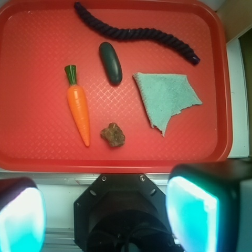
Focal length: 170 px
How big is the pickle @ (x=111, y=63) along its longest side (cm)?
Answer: 7.2 cm
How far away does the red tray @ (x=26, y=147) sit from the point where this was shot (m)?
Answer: 0.277 m
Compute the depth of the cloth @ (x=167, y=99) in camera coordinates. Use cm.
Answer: 27.5 cm
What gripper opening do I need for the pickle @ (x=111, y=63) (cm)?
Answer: 2.6 cm
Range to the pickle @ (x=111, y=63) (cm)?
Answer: 27.0 cm
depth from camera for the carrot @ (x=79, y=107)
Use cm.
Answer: 26.4 cm
